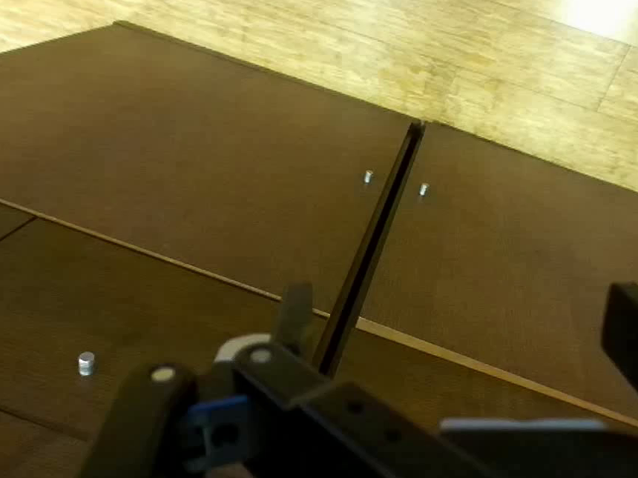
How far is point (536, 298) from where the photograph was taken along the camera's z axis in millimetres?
706

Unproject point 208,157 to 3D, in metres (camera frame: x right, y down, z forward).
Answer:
(-0.161, -0.119, 0.810)

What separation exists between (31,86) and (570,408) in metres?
0.86

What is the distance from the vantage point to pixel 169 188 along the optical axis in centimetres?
72.2

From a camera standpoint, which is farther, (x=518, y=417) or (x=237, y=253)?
(x=237, y=253)

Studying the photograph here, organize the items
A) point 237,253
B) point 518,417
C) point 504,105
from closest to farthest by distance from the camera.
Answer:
point 518,417, point 237,253, point 504,105

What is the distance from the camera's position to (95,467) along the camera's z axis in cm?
8.7

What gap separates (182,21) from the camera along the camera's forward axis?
117.8cm

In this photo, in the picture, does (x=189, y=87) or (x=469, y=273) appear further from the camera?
(x=189, y=87)

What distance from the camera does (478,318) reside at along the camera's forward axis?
0.64 m

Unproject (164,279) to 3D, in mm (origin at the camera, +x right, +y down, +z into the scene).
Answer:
(-161, 42, 583)

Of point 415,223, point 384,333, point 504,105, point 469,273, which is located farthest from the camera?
point 504,105

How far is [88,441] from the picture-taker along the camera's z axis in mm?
425

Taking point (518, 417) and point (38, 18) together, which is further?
point (38, 18)

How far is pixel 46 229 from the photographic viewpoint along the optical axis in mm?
605

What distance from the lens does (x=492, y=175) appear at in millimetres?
1002

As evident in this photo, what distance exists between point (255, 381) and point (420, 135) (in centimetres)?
106.9

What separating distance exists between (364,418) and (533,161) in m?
1.14

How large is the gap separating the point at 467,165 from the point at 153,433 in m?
0.98

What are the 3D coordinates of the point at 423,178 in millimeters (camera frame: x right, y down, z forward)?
(180, -104, 922)

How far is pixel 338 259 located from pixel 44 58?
0.64m

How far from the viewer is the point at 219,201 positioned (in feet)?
2.37

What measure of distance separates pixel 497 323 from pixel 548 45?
655 millimetres
